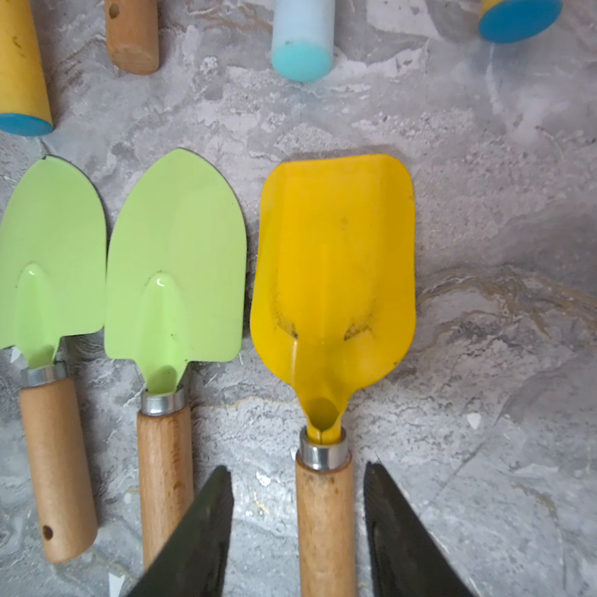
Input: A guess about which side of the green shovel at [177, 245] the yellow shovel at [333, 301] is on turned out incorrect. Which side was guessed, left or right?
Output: left
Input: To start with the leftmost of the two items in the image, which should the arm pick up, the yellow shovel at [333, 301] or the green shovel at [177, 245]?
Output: the green shovel
